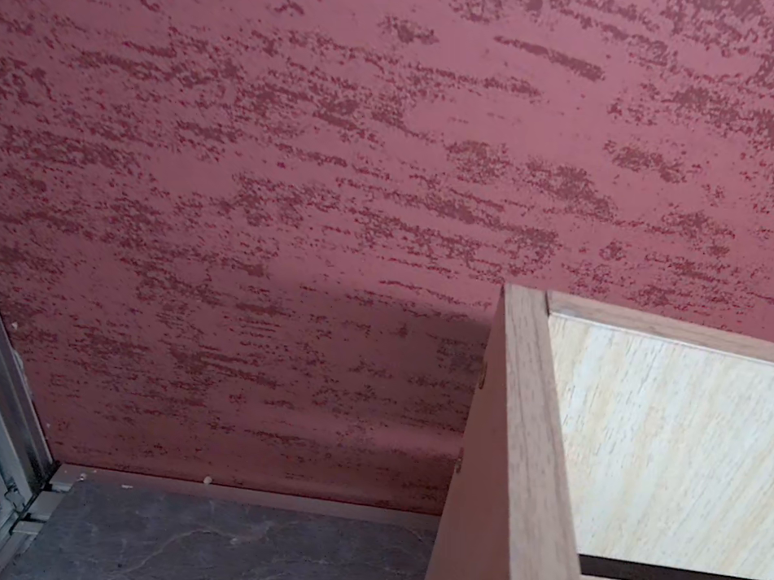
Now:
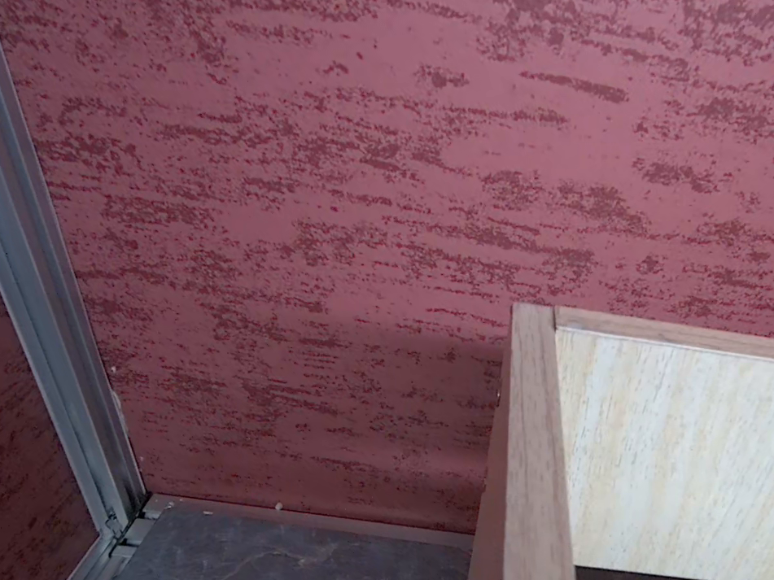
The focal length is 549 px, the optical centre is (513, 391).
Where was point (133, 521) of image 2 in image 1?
[38, 493]
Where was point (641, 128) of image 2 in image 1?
[615, 109]
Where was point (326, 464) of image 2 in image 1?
[262, 437]
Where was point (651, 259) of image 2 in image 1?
[615, 246]
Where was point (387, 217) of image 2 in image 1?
[340, 179]
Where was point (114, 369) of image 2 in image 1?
[15, 326]
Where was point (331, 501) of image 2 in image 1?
[266, 476]
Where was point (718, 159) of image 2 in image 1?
[688, 150]
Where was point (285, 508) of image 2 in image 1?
[214, 483]
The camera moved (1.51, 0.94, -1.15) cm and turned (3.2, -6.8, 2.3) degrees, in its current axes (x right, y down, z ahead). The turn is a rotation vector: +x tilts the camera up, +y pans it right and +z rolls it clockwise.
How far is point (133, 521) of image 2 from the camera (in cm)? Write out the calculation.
Match in image 1: (38, 493)
Lens distortion: small, but non-square pixels can throw off triangulation
Estimated depth ≈ 52.0 cm
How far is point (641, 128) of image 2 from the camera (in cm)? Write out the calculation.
Match in image 1: (615, 109)
Lens distortion: small, but non-square pixels can throw off triangulation
Estimated depth ≈ 34.6 cm
